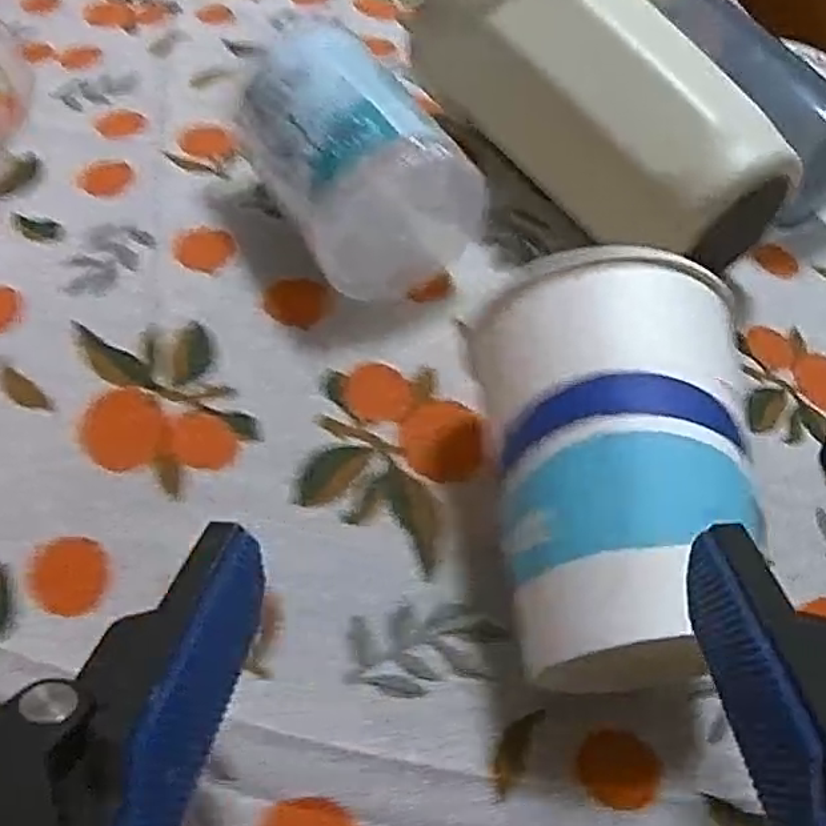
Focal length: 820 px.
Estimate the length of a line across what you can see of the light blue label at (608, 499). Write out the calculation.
Actual size ≈ 5.1 cm
Edges: (502, 521), (746, 471)
Apparent size = sqrt((746 - 502)^2 + (521 - 471)^2) = 249 px
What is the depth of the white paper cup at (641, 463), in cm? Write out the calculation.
Actual size ≈ 5.1 cm
Edges: (502, 485), (744, 448)
Apparent size = sqrt((744 - 502)^2 + (485 - 448)^2) = 245 px
Depth = focal length * actual size / apparent size = 820 * 5.1 / 245 = 17.1 cm
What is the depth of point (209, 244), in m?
0.254
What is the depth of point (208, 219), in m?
0.263
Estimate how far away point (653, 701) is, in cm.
17.9
